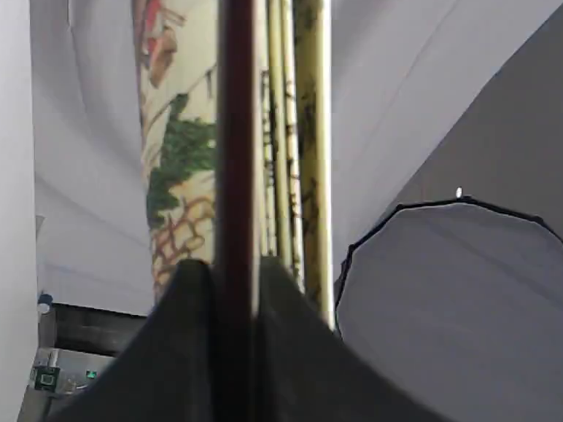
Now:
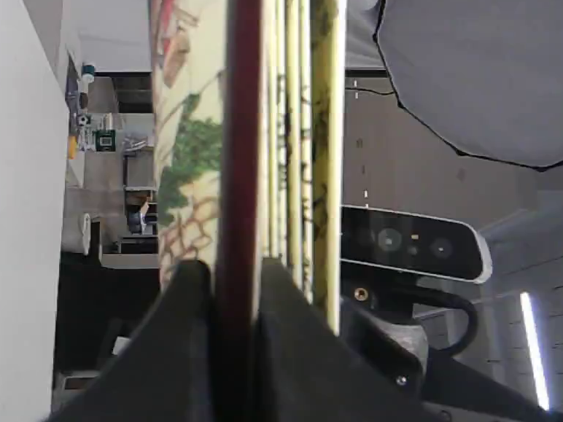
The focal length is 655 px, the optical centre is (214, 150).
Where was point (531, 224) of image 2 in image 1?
out of view
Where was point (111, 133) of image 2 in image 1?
[55, 372]
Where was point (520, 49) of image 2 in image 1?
[473, 349]
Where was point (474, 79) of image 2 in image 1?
[429, 372]
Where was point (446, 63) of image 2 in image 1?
[402, 351]
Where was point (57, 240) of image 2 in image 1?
out of view
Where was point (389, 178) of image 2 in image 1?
out of view
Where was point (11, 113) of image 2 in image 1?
out of view
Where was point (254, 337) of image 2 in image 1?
on the gripper
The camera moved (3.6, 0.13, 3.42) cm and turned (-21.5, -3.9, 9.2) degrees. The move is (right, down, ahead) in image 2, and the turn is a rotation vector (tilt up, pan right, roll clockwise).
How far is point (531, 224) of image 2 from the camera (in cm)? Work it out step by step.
Same point in image 1: out of view, so can't triangulate
Depth by eye ≈ 437.6 cm
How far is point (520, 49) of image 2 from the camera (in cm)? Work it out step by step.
Same point in image 1: (473, 349)
Lens distortion: small
Corrected for the turn = (473, 349) rotated by (21.5, 3.9, -9.2) degrees = (527, 53)
Parallax in x = 527 - 520 = 7 px, too small to triangulate
Depth by eye ≈ 186.0 cm
